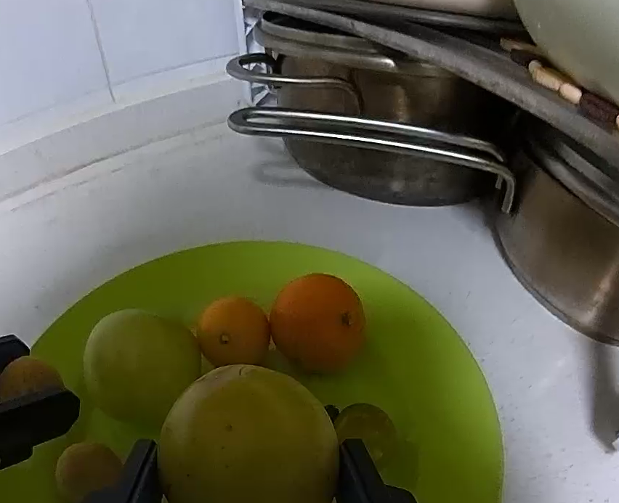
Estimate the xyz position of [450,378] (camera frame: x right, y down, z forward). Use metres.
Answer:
(0.062, 0.053, 0.182)

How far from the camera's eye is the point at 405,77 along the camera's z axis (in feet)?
0.80

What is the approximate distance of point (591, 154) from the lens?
0.19 metres

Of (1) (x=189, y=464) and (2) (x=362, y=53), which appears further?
(2) (x=362, y=53)

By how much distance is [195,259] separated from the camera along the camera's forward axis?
0.24 metres

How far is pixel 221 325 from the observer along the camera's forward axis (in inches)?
7.04

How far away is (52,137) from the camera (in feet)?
1.11

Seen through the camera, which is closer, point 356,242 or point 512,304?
point 512,304

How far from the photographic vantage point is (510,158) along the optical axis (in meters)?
0.24

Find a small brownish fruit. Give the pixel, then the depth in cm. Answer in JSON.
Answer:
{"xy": [28, 376], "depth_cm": 12.5}

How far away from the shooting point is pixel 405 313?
21.0 centimetres

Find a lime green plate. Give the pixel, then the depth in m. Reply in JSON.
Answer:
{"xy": [453, 411], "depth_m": 0.171}

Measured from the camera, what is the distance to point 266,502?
86mm

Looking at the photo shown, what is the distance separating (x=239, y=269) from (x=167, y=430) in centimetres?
14.3

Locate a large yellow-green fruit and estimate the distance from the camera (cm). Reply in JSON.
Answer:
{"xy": [248, 458], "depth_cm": 8.7}

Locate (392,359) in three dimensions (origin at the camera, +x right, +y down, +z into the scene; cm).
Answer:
(3.9, 4.8, 19.8)

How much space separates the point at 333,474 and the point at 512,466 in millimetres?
117

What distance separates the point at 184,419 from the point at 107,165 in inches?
12.95

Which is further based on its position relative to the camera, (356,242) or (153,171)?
(153,171)

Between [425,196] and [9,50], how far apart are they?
0.35 metres
